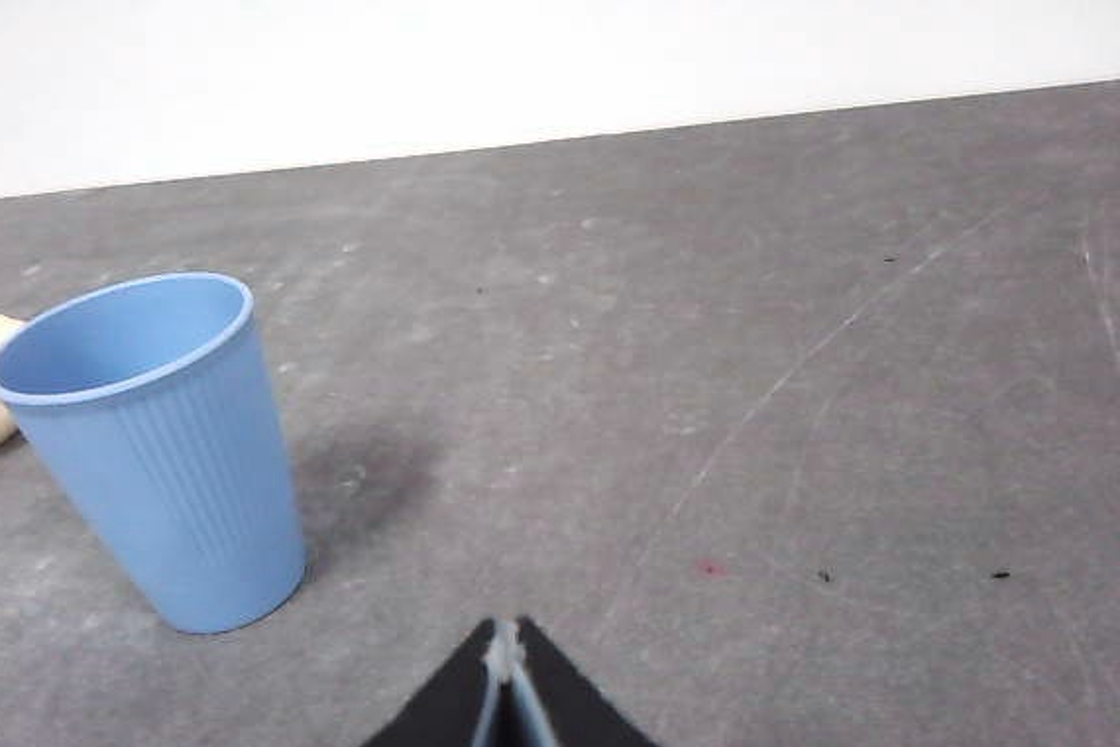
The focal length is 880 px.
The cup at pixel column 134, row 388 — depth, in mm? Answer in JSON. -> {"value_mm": 251}
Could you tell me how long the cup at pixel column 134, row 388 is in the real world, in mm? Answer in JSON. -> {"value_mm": 121}
